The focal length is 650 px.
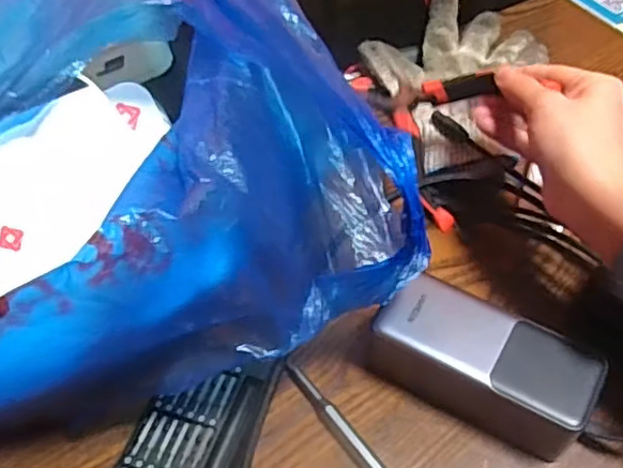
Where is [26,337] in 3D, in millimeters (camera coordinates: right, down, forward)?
(-126, 47, 297)

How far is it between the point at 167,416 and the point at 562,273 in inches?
10.89

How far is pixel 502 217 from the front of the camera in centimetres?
45.1

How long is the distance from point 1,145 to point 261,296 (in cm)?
14.0

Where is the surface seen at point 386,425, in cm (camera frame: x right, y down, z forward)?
(4.6, 11.6, 37.7)

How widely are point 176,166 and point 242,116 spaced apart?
5.1cm

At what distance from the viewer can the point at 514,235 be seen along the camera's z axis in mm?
446

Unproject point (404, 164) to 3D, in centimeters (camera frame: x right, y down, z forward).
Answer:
(4.0, -2.9, 27.6)

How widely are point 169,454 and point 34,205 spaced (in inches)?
5.93

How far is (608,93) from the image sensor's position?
366 mm

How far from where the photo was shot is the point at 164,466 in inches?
13.96

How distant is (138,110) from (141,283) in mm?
114

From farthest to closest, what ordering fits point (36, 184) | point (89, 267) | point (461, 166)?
point (461, 166), point (36, 184), point (89, 267)

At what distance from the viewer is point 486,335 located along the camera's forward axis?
14.05 inches

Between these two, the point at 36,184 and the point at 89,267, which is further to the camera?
the point at 36,184

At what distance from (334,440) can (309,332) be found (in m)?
0.080

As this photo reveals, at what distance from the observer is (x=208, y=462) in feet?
1.174

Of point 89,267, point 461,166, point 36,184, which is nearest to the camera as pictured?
point 89,267

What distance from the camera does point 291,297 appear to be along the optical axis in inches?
13.03

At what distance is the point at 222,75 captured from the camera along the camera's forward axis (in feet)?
1.102

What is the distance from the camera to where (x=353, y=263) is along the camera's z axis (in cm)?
36.1

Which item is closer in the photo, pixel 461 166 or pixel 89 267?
pixel 89 267
